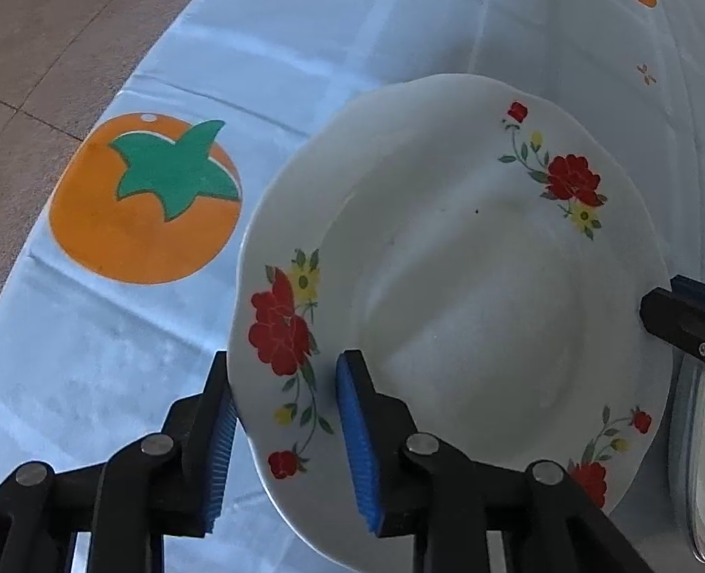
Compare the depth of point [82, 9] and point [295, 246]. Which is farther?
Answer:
point [82, 9]
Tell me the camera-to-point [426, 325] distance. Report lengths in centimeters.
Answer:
15.2
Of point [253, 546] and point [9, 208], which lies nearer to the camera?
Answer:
point [253, 546]
